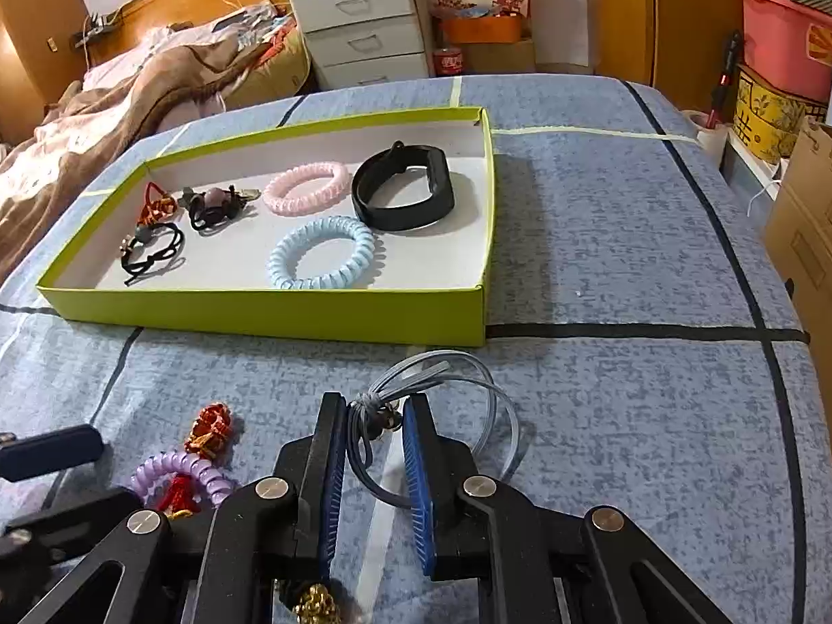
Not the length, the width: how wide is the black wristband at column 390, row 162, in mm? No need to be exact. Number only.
52

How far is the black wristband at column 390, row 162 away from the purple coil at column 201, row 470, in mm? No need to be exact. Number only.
188

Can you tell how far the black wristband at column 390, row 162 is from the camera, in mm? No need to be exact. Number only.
235

